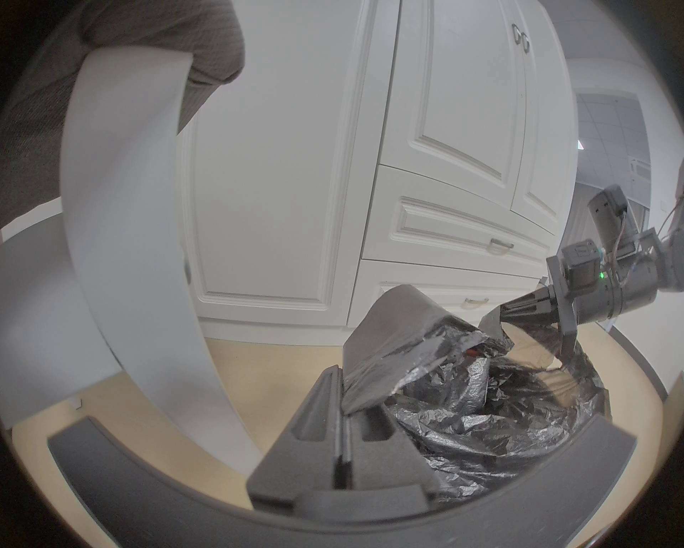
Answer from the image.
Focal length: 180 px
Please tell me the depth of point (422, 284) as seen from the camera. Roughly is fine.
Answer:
roughly 17 in
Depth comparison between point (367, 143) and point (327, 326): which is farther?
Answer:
point (327, 326)
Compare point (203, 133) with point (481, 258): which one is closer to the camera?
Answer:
point (203, 133)
